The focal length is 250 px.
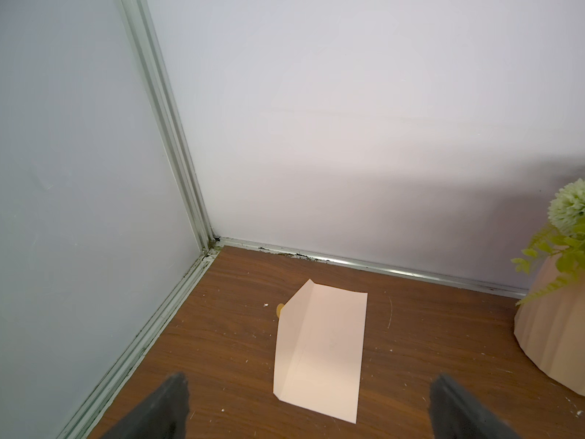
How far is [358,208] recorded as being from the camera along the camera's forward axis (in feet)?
1.582

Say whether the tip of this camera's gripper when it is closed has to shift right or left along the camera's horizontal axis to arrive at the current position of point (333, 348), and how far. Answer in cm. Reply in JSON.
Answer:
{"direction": "right", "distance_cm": 6.4}

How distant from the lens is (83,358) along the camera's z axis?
0.379 m

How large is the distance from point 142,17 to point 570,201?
627mm

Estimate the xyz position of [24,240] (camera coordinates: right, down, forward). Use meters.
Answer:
(-0.316, 0.023, 0.310)

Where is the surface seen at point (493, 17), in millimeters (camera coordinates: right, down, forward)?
(241, -225, 299)

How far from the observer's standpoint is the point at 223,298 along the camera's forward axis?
0.485m

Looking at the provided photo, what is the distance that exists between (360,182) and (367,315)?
0.231 m

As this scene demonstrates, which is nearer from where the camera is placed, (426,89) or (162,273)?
(426,89)

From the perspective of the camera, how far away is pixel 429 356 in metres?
0.377

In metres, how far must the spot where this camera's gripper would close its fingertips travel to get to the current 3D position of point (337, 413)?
0.308

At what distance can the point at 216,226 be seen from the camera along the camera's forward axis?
0.632m

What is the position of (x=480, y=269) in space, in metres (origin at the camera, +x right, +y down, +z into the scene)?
(0.376, 0.094, 0.464)

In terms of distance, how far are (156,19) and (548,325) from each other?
722 millimetres

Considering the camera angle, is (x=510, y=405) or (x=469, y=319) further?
(x=469, y=319)

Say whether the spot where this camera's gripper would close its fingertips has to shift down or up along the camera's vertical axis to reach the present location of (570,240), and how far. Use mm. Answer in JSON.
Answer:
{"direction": "up", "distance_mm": 35}

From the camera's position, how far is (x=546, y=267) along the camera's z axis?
0.315 m

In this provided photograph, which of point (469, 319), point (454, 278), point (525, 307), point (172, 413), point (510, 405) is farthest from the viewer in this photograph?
point (454, 278)

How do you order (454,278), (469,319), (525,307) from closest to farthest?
(525,307)
(469,319)
(454,278)

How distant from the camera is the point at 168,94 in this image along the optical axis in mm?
476

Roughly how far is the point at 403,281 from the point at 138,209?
20.73 inches

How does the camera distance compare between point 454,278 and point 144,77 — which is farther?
point 454,278

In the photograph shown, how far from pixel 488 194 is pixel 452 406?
435 mm

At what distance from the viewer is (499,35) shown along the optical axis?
0.995 feet

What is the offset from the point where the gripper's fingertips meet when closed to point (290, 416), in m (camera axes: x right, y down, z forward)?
(-0.008, 0.197, 0.233)

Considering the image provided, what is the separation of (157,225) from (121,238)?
0.074m

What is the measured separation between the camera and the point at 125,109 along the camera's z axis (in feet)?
1.374
